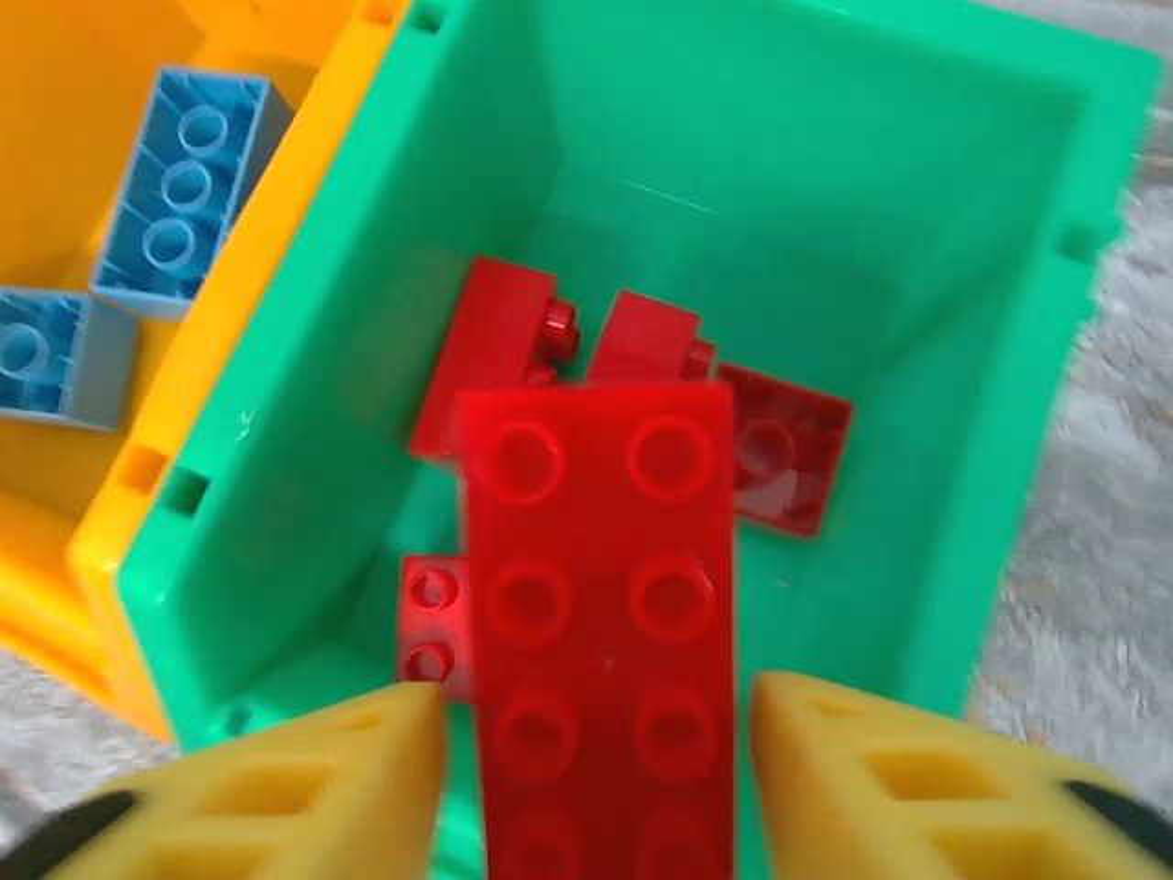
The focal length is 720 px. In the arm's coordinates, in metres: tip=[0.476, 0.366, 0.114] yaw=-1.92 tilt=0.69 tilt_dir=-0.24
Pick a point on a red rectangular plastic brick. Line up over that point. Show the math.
Red rectangular plastic brick: at (600, 486)
Where the gripper would land: (597, 711)
Gap right in the image ≈ 0.003 m
Gap up in the image ≈ 0.026 m
Image right, in the arm's axes = (cos(yaw), sin(yaw)) = (cos(-1.92), sin(-1.92)) = (-0.342, -0.940)
Image up, in the arm's axes = (-sin(yaw), cos(yaw)) = (0.940, -0.342)
Move = gap right × image right + gap up × image up = 0.003 × (-0.342, -0.940) + 0.026 × (0.940, -0.342) = (0.023, -0.012) m
Target = tip + move = (0.476, 0.366) + (0.023, -0.012) = (0.499, 0.354) m
Distance to move = √(0.023² + (-0.012)²) = 0.026 m
Lined up already (within 0.02 m)? 0.026 ≥ 0.02, so no
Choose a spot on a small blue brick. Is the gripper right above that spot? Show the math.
Small blue brick: at (66, 343)
Where the gripper would land: (597, 711)
Gap right in the image ≈ -0.138 m
Gap up in the image ≈ 0.082 m
Image right, in the arm's axes = (cos(yaw), sin(yaw)) = (cos(-1.92), sin(-1.92)) = (-0.342, -0.940)
Image up, in the arm's axes = (-sin(yaw), cos(yaw)) = (0.940, -0.342)
Move = gap right × image right + gap up × image up = -0.138 × (-0.342, -0.940) + 0.082 × (0.940, -0.342) = (0.124, 0.102) m
Target = tip + move = (0.476, 0.366) + (0.124, 0.102) = (0.600, 0.468) m
Distance to move = √(0.124² + 0.102²) = 0.161 m
Lined up (within 0.02 m)? 0.161 ≥ 0.02, so no
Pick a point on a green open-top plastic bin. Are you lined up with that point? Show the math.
Green open-top plastic bin: at (873, 184)
Where the gripper would land: (597, 711)
Gap right in the image ≈ 0.055 m
Gap up in the image ≈ 0.097 m
Image right, in the arm's axes = (cos(yaw), sin(yaw)) = (cos(-1.92), sin(-1.92)) = (-0.342, -0.940)
Image up, in the arm's axes = (-sin(yaw), cos(yaw)) = (0.940, -0.342)
Move = gap right × image right + gap up × image up = 0.055 × (-0.342, -0.940) + 0.097 × (0.940, -0.342) = (0.072, -0.085) m
Target = tip + move = (0.476, 0.366) + (0.072, -0.085) = (0.548, 0.281) m
Distance to move = √(0.072² + (-0.085)²) = 0.111 m
Lined up (within 0.02 m)? 0.111 ≥ 0.02, so no
